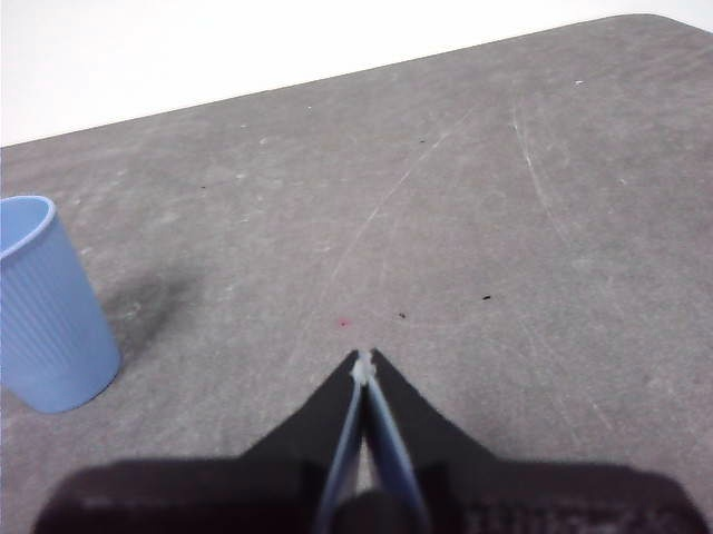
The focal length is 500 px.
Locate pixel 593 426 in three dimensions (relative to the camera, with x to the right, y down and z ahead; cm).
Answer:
(10.1, 7.1, 22.3)

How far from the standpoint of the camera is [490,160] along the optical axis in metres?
0.431

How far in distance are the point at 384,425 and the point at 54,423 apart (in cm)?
26.6

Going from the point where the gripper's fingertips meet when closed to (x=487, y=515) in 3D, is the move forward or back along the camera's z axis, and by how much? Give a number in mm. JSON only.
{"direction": "back", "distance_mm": 81}

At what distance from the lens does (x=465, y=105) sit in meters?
0.540

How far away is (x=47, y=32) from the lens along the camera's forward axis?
2.147ft

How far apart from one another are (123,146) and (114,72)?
132 millimetres

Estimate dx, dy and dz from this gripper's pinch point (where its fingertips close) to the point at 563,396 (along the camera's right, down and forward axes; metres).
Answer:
(0.093, 0.036, 0.104)

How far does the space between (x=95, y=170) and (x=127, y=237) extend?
0.196 metres

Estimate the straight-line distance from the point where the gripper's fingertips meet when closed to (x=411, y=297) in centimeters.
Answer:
18.1

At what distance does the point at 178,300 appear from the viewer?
0.354 m

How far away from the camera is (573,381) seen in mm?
244

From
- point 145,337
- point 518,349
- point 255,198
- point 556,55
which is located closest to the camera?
point 518,349

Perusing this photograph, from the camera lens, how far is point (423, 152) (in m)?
0.467

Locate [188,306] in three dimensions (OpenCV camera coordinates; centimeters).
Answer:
(-12.2, 2.8, 34.8)

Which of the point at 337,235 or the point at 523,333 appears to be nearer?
the point at 523,333

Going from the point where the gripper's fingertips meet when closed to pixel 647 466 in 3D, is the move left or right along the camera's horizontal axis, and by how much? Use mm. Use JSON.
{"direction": "right", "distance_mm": 115}

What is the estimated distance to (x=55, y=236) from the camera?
256 mm

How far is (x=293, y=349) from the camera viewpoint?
0.295 meters

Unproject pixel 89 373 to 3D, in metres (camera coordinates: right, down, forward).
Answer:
(-0.158, 0.062, 0.289)

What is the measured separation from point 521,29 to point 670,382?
0.604 meters

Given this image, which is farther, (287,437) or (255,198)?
(255,198)

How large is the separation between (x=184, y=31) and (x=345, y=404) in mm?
703

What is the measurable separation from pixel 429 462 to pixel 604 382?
195 millimetres

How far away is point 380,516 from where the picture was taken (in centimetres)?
8.3

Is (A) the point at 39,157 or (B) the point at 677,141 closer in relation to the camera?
(B) the point at 677,141

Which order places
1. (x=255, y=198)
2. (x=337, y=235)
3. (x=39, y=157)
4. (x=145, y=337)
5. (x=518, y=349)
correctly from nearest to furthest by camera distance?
(x=518, y=349) < (x=145, y=337) < (x=337, y=235) < (x=255, y=198) < (x=39, y=157)
